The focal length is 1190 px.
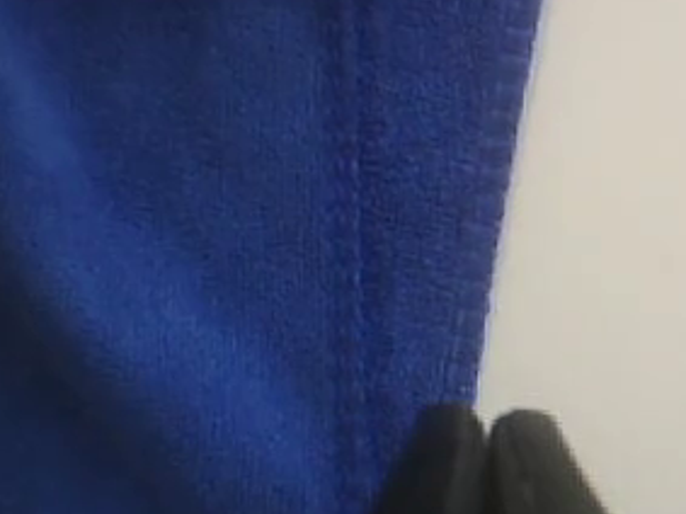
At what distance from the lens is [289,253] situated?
0.648 feet

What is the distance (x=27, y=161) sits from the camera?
0.204m

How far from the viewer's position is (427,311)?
7.72 inches

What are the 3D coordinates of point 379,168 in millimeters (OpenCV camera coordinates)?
(6, -15, 197)

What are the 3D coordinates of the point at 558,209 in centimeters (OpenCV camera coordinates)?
(3.6, -0.8, 19.9)

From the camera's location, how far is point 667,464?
0.638ft

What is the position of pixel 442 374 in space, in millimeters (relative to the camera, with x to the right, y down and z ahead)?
(16, 19, 196)

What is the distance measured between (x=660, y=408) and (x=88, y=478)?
0.307 ft

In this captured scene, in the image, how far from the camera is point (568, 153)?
199 mm

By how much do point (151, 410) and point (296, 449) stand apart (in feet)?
0.079

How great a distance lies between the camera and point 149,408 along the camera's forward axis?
0.650 feet

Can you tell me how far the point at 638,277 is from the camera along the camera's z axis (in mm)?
196

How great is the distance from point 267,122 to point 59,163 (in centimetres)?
3.5

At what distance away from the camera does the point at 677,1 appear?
0.196m

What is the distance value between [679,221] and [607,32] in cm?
3.5

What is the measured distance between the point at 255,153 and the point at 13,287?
0.045 metres

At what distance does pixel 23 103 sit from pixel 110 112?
14 mm

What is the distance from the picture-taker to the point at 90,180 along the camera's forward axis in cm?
20.3
